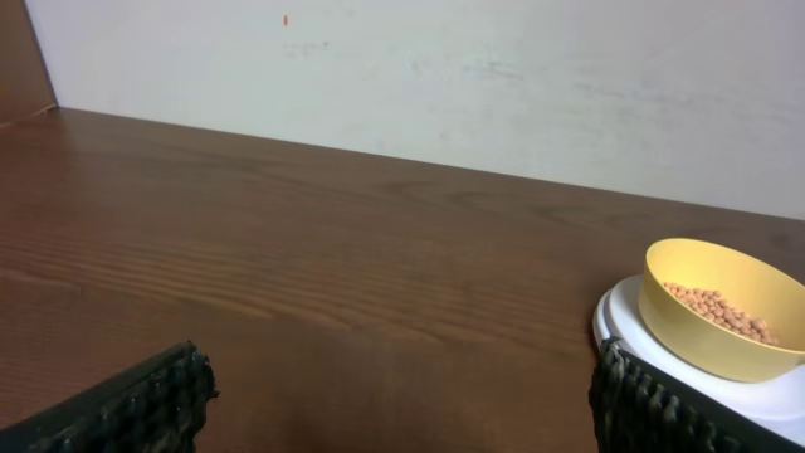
Q: In the gripper's frame, where vertically is the white scale seen at (770, 402) compared with the gripper's line of pointing, in m? Round it.
A: Down 0.14m.
Q: In this picture, how far from the camera is the pale yellow bowl seen at (692, 263), in m? Round it.
A: 0.33m.
Q: what's the forward distance to the white scale seen at (770, 402) from the fingertips along the gripper's axis
I need it in m. Round it.
A: 0.11m.
